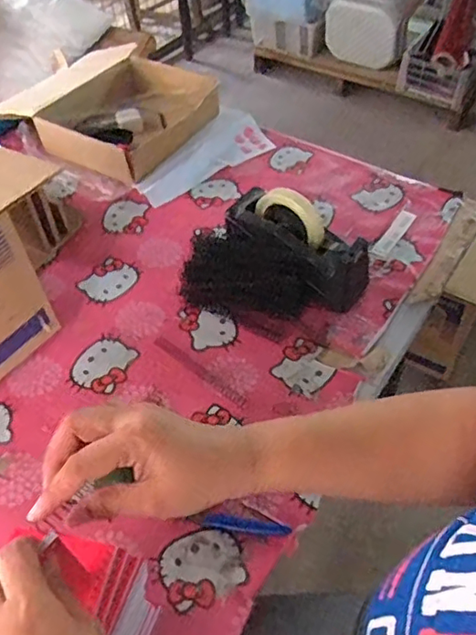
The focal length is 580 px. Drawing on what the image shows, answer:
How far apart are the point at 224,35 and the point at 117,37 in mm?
1069

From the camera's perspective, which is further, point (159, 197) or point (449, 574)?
point (159, 197)

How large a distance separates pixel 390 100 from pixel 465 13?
0.43 metres

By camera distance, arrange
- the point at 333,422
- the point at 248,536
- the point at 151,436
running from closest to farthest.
1. the point at 151,436
2. the point at 333,422
3. the point at 248,536

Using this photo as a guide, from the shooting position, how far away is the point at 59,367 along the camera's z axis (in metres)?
0.76

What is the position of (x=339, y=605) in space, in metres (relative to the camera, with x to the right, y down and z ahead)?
(0.107, 0.300, 0.616)

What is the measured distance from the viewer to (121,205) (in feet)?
3.09

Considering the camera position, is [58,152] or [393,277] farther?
[58,152]

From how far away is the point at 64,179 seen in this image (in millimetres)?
979

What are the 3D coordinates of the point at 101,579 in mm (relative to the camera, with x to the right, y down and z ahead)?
(-97, 189, 435)

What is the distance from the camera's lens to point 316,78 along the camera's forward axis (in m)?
2.42

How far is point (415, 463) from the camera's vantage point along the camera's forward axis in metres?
0.41

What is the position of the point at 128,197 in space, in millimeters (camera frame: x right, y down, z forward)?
(-176, -195, 942)

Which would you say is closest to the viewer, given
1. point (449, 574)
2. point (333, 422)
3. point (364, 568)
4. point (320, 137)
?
point (449, 574)

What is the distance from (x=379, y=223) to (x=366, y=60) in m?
1.56

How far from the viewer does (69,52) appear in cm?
177.0

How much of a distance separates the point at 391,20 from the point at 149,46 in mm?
893

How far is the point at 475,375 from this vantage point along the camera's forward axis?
5.681ft

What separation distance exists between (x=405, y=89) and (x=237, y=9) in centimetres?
90.3

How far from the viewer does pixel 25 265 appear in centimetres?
68.5

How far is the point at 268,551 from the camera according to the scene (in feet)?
1.97

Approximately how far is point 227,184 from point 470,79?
4.995 feet

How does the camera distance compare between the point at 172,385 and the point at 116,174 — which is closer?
the point at 172,385
